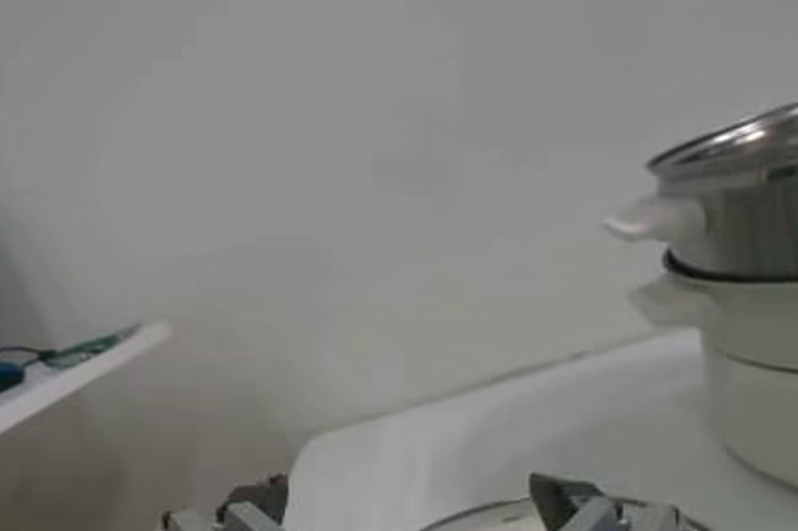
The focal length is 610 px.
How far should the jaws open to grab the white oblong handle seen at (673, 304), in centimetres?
The white oblong handle seen at (673, 304): about 3.2 centimetres.
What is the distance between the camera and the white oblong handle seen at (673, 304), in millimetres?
Estimated at 395 millimetres.
